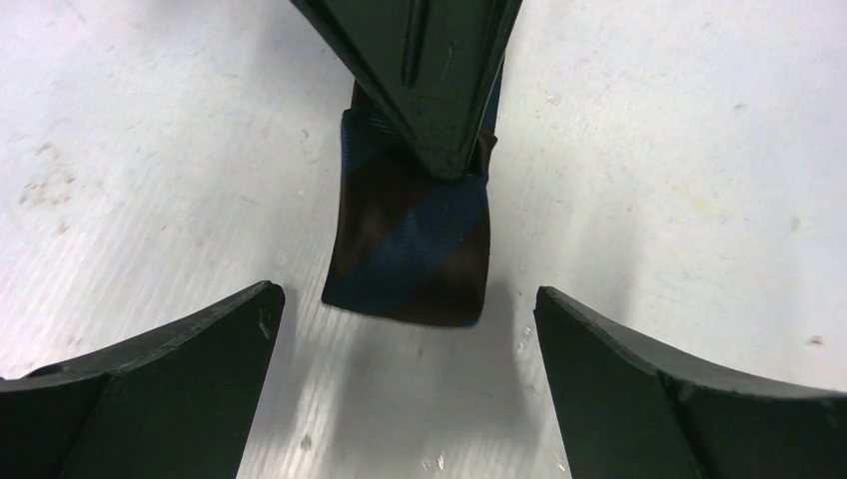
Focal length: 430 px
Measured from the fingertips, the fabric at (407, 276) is two centimetres away.
